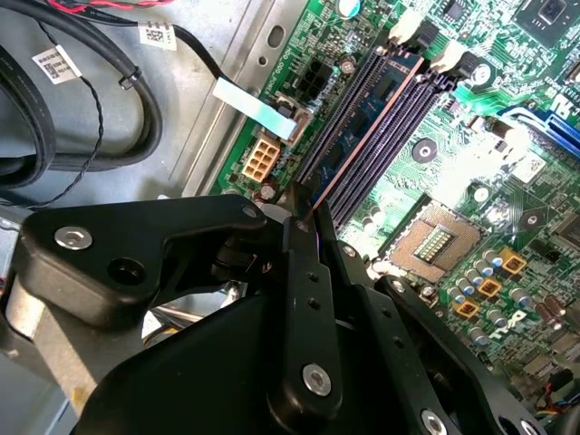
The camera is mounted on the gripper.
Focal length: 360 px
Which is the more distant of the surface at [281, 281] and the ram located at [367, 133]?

ram located at [367, 133]

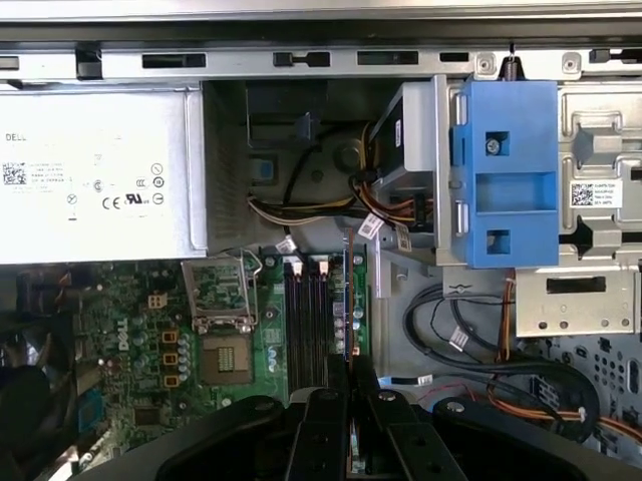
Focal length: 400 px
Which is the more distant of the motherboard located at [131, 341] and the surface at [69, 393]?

motherboard located at [131, 341]

